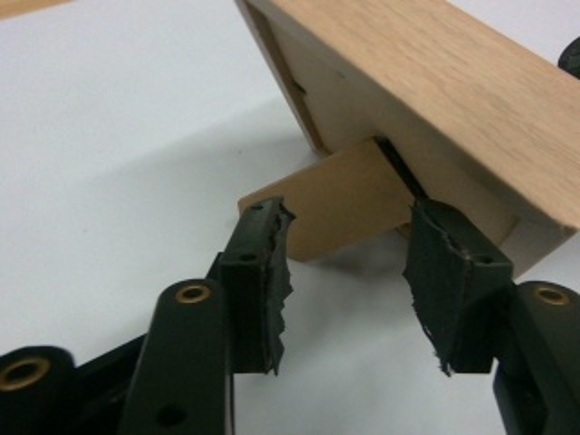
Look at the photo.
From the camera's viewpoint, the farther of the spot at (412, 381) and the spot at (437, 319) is the spot at (412, 381).
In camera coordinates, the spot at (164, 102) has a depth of 24.5 centimeters.
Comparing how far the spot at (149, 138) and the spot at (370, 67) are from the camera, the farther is the spot at (149, 138).
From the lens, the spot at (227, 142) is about 22.7 centimeters away.
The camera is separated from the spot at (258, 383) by 15.6 centimeters.
